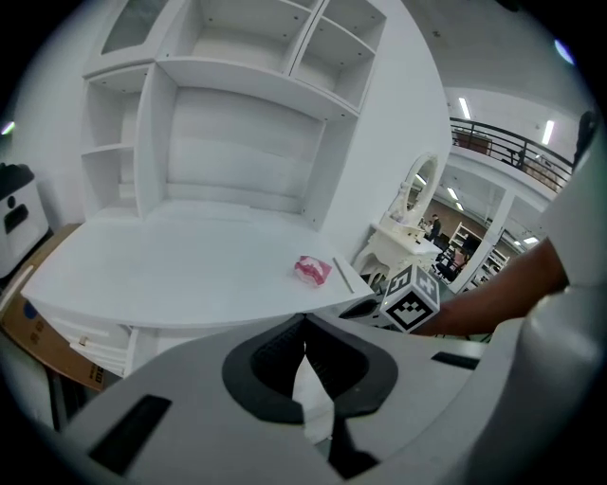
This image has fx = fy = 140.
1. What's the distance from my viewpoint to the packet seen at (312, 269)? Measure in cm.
35.4 cm
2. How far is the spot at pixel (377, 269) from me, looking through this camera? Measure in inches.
55.6 in
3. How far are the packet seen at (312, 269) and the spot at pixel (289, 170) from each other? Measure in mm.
553 mm
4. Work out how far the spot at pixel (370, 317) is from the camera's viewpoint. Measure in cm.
23.2 cm
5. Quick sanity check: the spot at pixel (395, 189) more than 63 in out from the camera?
no
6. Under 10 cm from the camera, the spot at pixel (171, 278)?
no
